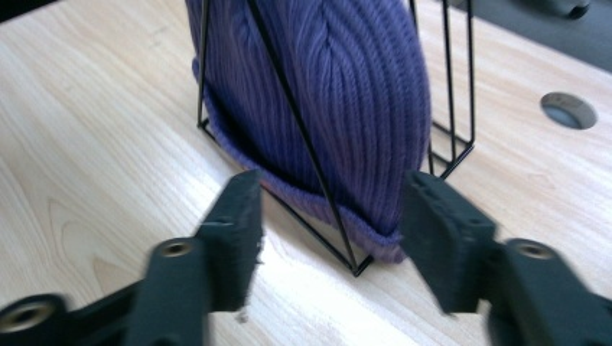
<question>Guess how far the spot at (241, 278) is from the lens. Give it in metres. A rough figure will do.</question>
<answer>0.08 m</answer>
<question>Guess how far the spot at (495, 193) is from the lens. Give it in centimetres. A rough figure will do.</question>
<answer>25 cm</answer>
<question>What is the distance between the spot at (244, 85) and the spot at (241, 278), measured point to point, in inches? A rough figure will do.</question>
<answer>5 in</answer>
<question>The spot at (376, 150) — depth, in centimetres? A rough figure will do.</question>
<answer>14 cm</answer>
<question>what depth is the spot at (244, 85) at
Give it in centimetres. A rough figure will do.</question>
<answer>18 cm</answer>
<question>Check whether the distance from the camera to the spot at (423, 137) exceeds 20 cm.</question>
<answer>Nope</answer>
